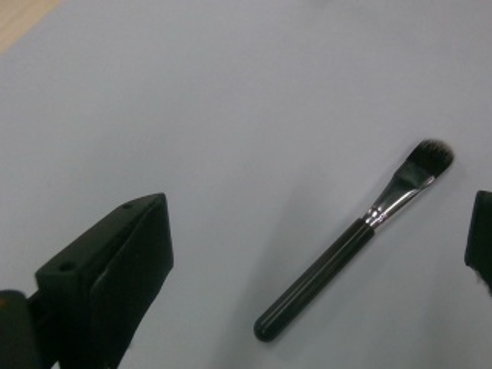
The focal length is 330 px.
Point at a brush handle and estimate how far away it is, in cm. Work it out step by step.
Location: (291, 303)
Edges: (257, 337), (368, 224)
Size in pixels = √((368 − 257)² + (337 − 224)²) = 158 px
Actual size ≈ 7.6 cm
Depth = focal length × actual size / size in pixels = 330 × 7.6 / 158 = 15.9 cm
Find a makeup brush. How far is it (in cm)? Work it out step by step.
Location: (429, 159)
Edges: (263, 341), (444, 143)
Size in pixels = √((444 − 263)² + (341 − 143)²) = 268 px
Actual size ≈ 14.1 cm
Depth = focal length × actual size / size in pixels = 330 × 14.1 / 268 = 17.4 cm
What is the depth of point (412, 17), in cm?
23.0
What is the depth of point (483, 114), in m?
0.199
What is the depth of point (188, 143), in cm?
20.0
